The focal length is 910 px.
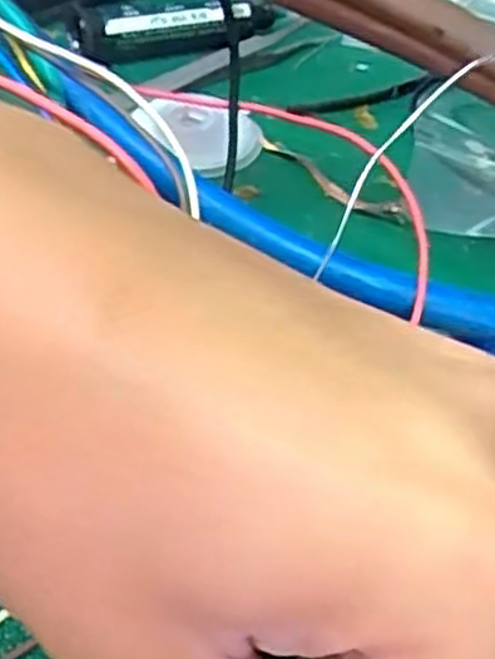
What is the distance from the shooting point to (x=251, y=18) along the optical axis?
0.39 meters

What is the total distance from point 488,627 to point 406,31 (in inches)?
7.29

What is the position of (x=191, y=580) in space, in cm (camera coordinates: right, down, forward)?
(-0.7, 3.1, 11.1)

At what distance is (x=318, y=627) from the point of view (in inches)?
4.33

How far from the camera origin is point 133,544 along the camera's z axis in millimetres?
112

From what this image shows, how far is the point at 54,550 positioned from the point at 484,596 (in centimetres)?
5.3

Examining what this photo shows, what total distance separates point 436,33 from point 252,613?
185 mm

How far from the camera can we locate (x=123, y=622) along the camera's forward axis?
0.389ft

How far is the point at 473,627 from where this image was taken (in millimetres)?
104

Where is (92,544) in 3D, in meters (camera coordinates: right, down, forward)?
(-0.020, 0.027, 0.114)

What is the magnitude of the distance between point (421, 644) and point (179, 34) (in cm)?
32.9

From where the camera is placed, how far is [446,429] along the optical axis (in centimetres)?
11.4

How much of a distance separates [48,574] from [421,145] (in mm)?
256

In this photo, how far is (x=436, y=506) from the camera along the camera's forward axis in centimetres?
10.6

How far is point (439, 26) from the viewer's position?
24.6 centimetres

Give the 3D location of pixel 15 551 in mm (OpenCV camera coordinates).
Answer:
(-31, 30, 120)

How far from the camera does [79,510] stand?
4.43 inches
